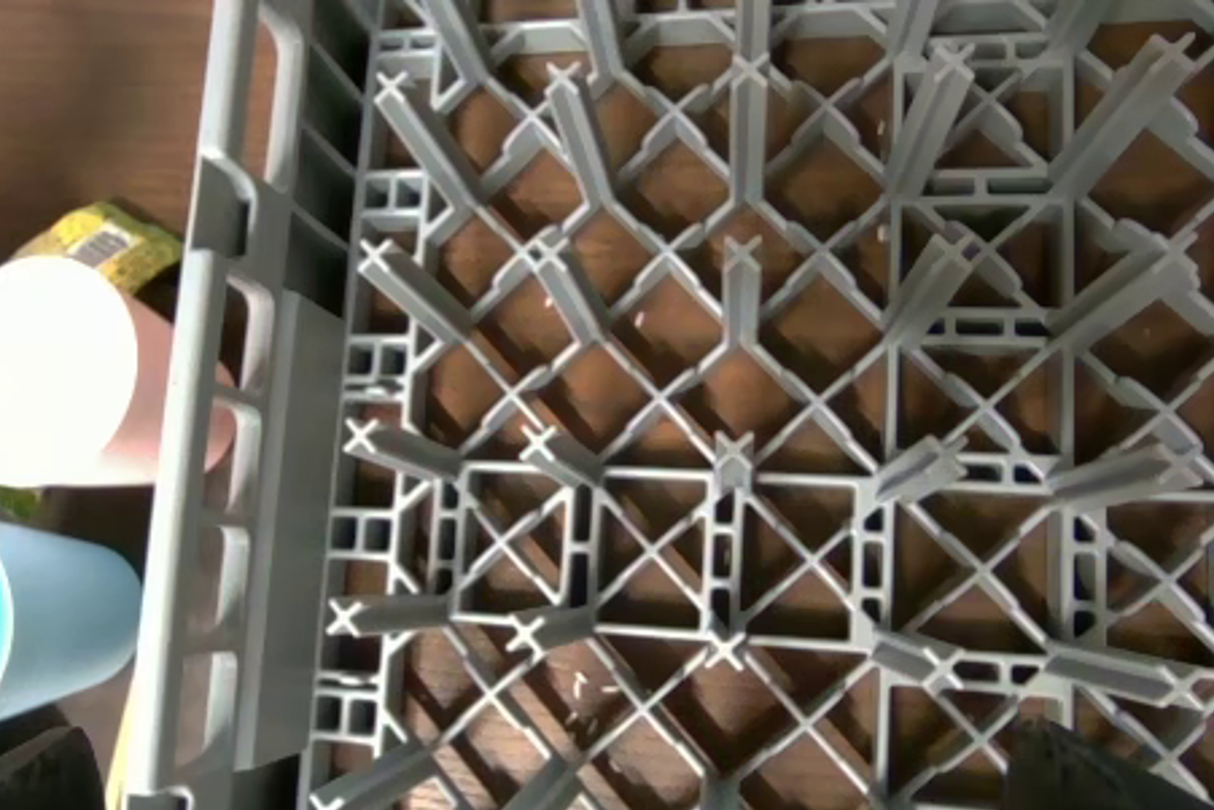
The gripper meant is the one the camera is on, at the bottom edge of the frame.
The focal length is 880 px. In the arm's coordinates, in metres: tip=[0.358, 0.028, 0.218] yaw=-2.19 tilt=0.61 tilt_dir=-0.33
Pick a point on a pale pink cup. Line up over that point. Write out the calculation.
Pale pink cup: pixel (57, 348)
Going straight down, the gripper lands at: (679, 673)
Error right in the image ≈ -0.195 m
Error up in the image ≈ 0.104 m
Image right, in the arm's axes = (cos(yaw), sin(yaw)) = (cos(-2.19), sin(-2.19)) = (-0.580, -0.814)
Image up, in the arm's axes = (-sin(yaw), cos(yaw)) = (0.814, -0.580)
Move = error right × image right + error up × image up = -0.195 × (-0.580, -0.814) + 0.104 × (0.814, -0.580) = (0.198, 0.098) m
Goal = tip + move = (0.358, 0.028) + (0.198, 0.098) = (0.556, 0.126) m
Length of the move = √(0.198² + 0.098²) = 0.221 m
Lined up already (within 0.02 m)? 0.221 ≥ 0.02, so no
